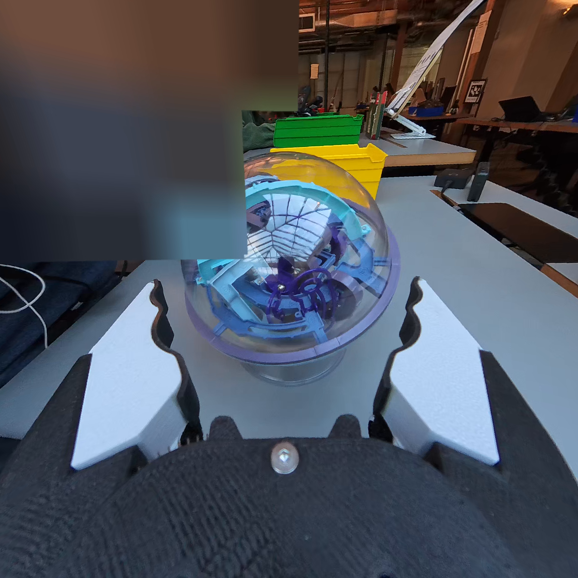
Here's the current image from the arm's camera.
I want to know how far the small steel ball near (x=281, y=287) is from the camera. Round it. 0.14 metres
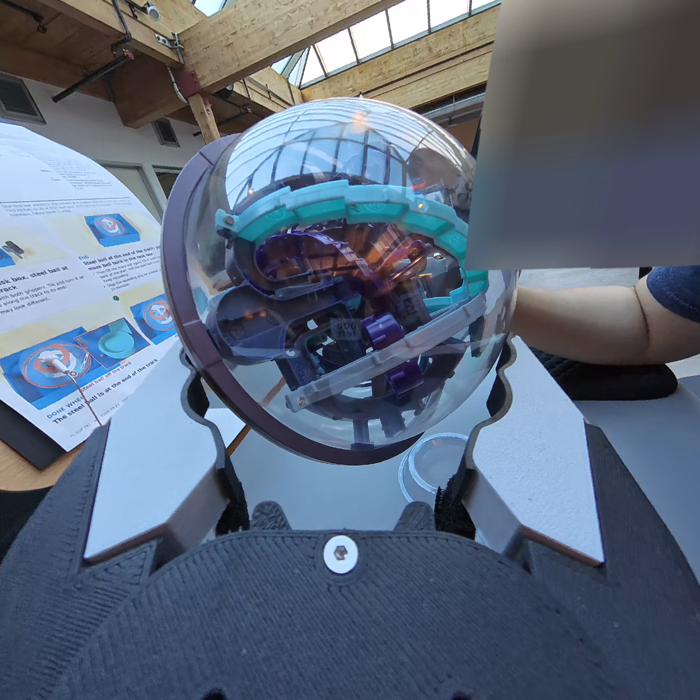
I want to know how far the spot at (x=364, y=432) is from the camera. Round it. 0.11 metres
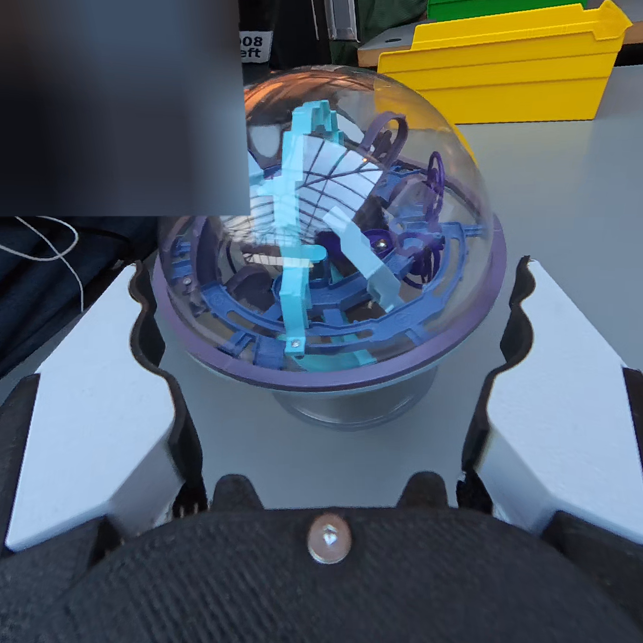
I want to know how far the yellow bin near (x=499, y=72) is from the camera. Round it. 0.43 metres
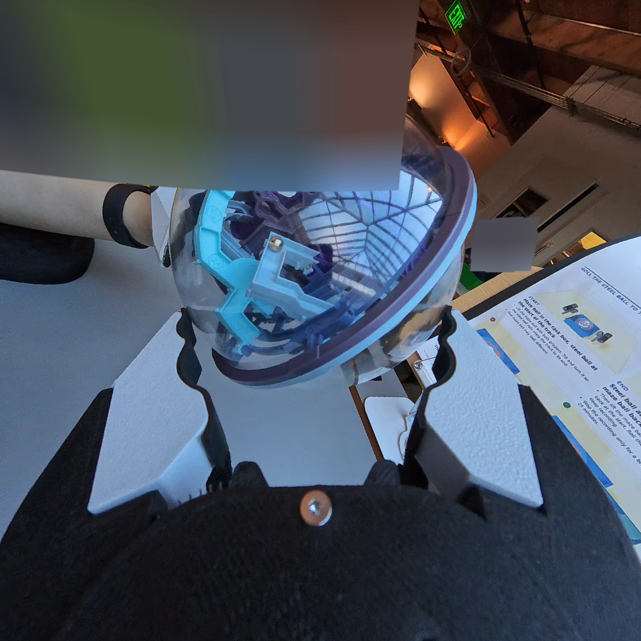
I want to know how far the maze ball near (x=329, y=277) is from the camera. Round it. 0.10 metres
